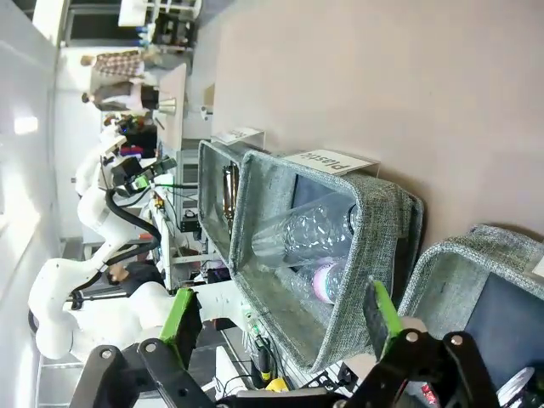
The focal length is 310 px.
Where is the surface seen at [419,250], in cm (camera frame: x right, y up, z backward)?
(16.1, -4.3, -30.9)

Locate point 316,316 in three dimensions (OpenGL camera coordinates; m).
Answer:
(0.065, -0.155, -0.429)

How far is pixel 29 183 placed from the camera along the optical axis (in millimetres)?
3091

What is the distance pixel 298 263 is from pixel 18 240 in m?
3.57

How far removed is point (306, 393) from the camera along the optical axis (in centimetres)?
8.3

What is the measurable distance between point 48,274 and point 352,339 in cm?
78.4

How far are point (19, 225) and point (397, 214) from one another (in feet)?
12.57

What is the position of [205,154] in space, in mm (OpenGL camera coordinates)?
(-168, 141, -750)

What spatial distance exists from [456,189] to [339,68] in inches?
9.39

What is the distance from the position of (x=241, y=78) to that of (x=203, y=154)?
8.27 inches

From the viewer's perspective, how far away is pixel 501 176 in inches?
8.63

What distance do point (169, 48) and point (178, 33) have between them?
0.944ft

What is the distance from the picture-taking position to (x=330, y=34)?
1.316 feet

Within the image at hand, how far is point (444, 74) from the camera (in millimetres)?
257

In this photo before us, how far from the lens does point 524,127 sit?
0.19m

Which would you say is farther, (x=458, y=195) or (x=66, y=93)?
(x=66, y=93)

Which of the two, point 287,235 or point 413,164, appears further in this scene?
point 287,235

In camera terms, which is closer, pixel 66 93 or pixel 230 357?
pixel 230 357

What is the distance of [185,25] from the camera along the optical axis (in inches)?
163.73

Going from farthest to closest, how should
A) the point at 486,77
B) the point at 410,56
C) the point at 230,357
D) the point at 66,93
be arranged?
the point at 66,93 > the point at 230,357 > the point at 410,56 > the point at 486,77

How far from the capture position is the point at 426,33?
0.27 metres

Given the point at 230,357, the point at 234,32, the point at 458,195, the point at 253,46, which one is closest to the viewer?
the point at 458,195

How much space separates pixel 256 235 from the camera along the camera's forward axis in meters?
0.55
